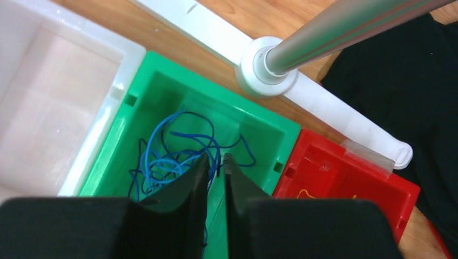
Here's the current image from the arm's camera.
Q1. Compute the distance from the fingertips to the white bin at pixel [71, 62].
A1. Around 6.7 in.

